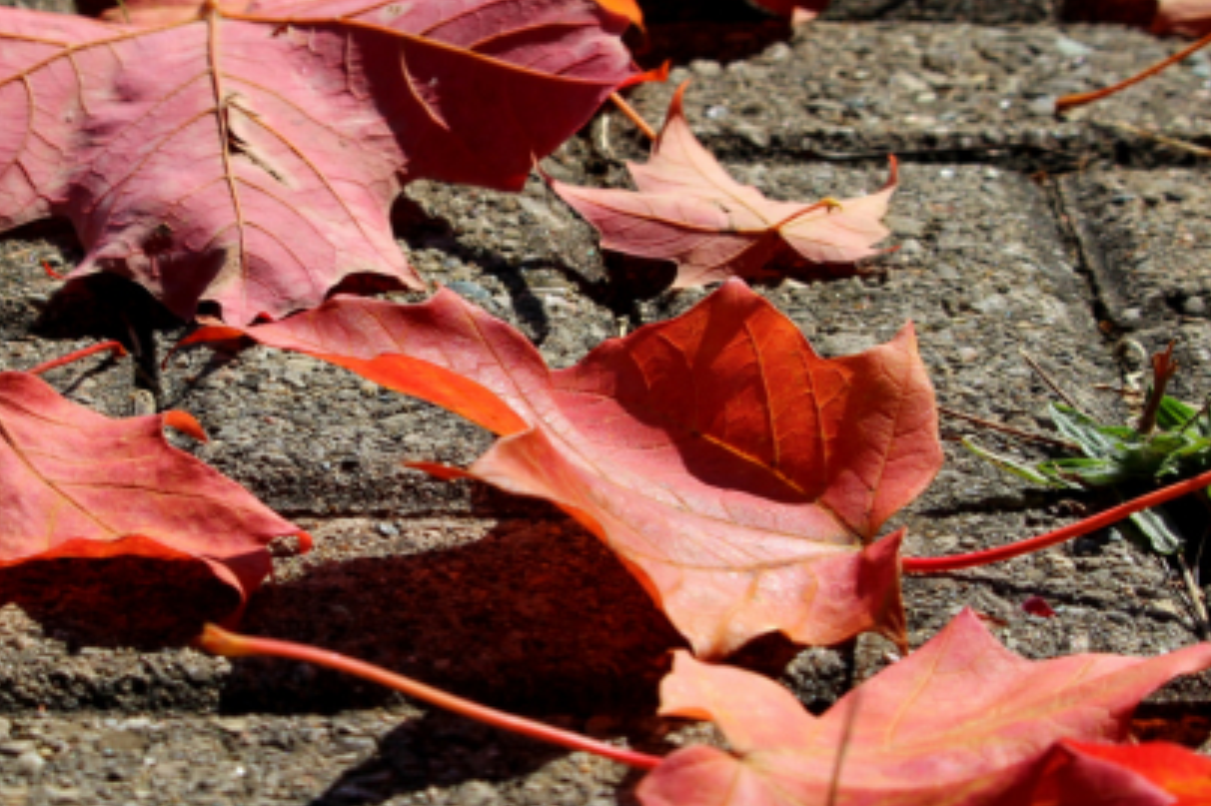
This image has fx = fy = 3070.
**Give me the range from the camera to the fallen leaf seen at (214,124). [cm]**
I'd estimate 53.8 cm.

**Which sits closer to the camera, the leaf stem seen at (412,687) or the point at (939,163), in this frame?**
The nearer one is the leaf stem seen at (412,687).

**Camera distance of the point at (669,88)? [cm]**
Its depth is about 60.8 cm.

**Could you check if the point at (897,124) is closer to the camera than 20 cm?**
nope

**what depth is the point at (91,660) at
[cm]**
It's about 47.1 cm away.

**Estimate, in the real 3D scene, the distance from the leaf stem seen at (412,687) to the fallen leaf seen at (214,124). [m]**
About 0.140 m.

